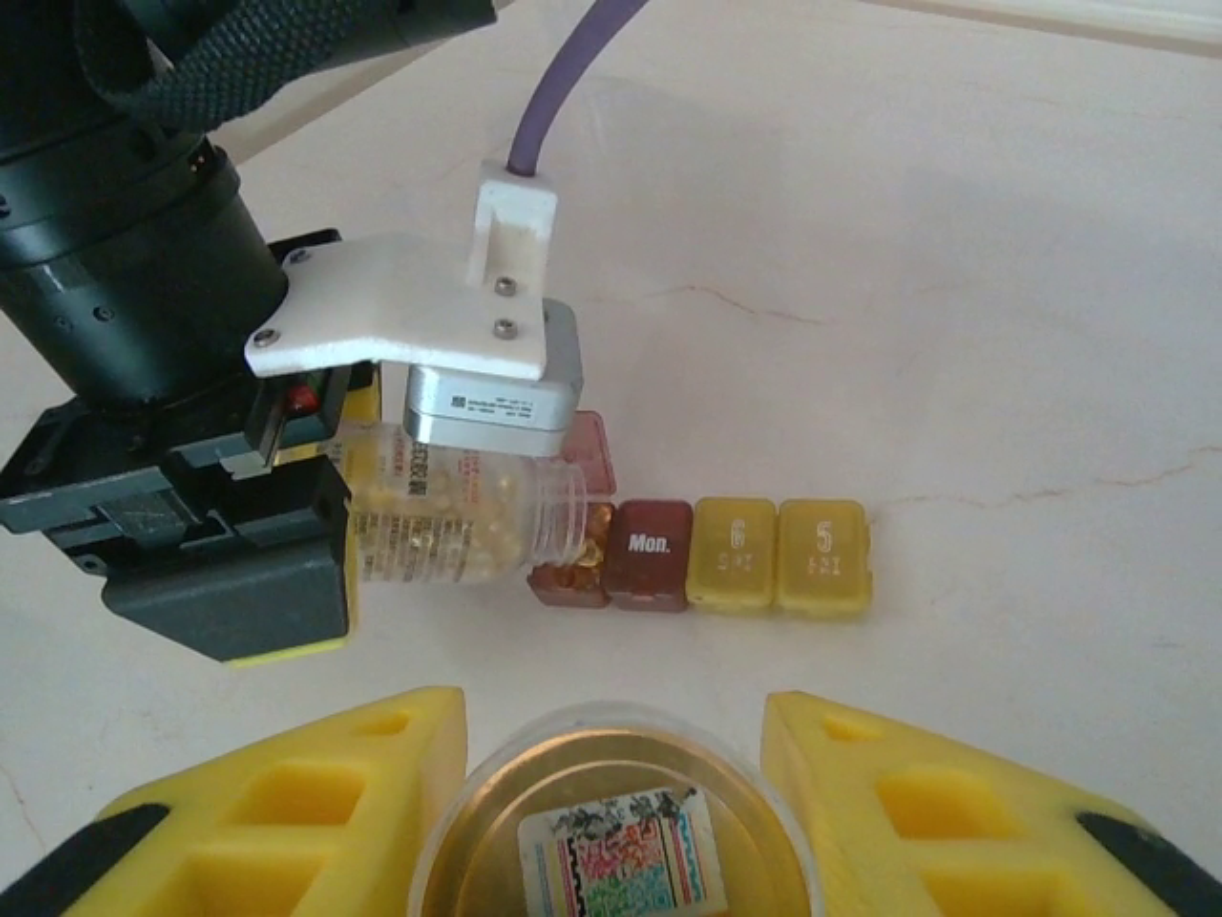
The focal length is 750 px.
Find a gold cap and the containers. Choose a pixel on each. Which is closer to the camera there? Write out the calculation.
Gold cap: pixel (615, 831), depth ≈ 7.4 cm
Containers: pixel (736, 554), depth ≈ 25.2 cm
Depths: 7.4 < 25.2
Closer: gold cap
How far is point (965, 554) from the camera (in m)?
0.261
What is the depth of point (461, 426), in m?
0.185
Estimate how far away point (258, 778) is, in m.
0.070
